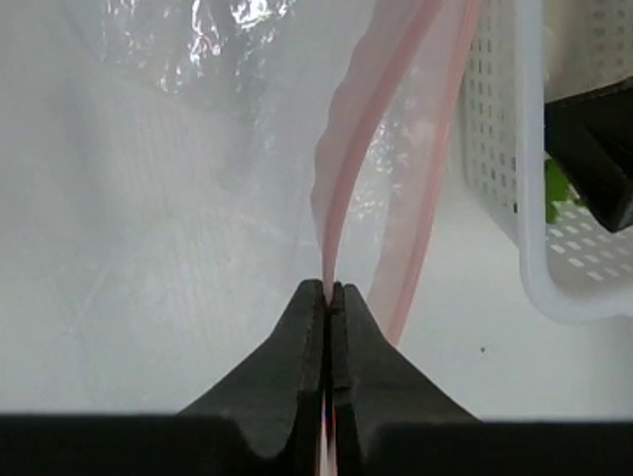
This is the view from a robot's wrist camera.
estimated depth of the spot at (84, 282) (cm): 32.6
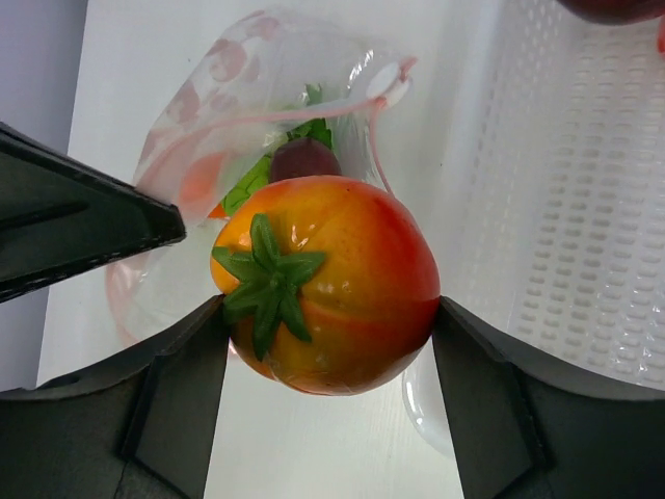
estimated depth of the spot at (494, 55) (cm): 32.5
